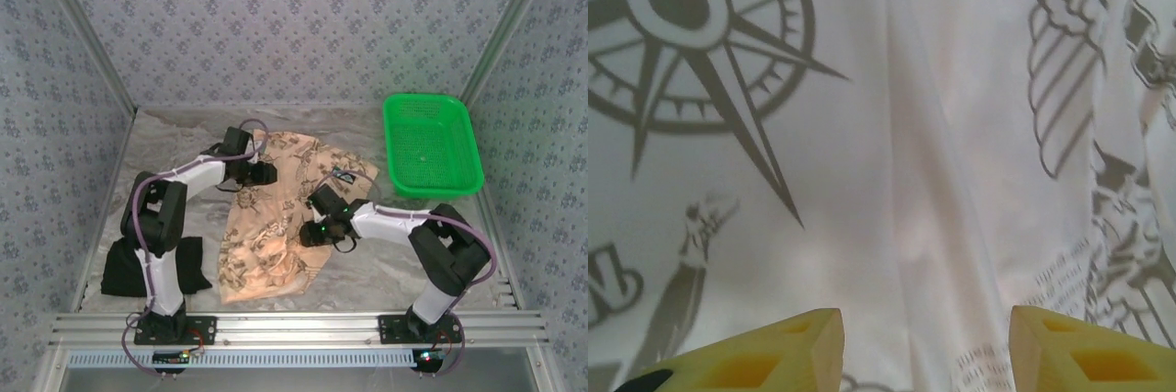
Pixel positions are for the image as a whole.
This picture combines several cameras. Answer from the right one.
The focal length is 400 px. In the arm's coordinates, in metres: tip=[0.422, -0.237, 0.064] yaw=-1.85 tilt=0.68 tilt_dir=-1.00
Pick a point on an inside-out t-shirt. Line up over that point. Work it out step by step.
Inside-out t-shirt: at (924, 188)
Where the gripper would land: (863, 291)
Gap right in the image: about 0.023 m
Gap up in the image: about 0.034 m
Image right, in the arm's axes = (cos(yaw), sin(yaw)) = (cos(-1.85), sin(-1.85)) = (-0.276, -0.961)
Image up, in the arm's axes = (-sin(yaw), cos(yaw)) = (0.961, -0.276)
Move = gap right * image right + gap up * image up = 0.023 * (-0.276, -0.961) + 0.034 * (0.961, -0.276) = (0.026, -0.031) m
New position = tip + move = (0.422, -0.237) + (0.026, -0.031) = (0.448, -0.268) m
Distance to move = sqrt(0.026^2 + (-0.031)^2) = 0.040 m
Lined up to begin with (within 0.02 m)? 0.040 >= 0.02, so no
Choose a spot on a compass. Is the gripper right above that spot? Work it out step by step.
Compass: at (684, 24)
Where the gripper would land: (863, 291)
Gap right in the image: about -0.052 m
Gap up in the image: about 0.078 m
Image right, in the arm's axes = (cos(yaw), sin(yaw)) = (cos(-1.85), sin(-1.85)) = (-0.276, -0.961)
Image up, in the arm's axes = (-sin(yaw), cos(yaw)) = (0.961, -0.276)
Move = gap right * image right + gap up * image up = -0.052 * (-0.276, -0.961) + 0.078 * (0.961, -0.276) = (0.089, 0.028) m
New position = tip + move = (0.422, -0.237) + (0.089, 0.028) = (0.511, -0.209) m
Distance to move = sqrt(0.089^2 + 0.028^2) = 0.093 m
Lined up (within 0.02 m)? 0.093 >= 0.02, so no
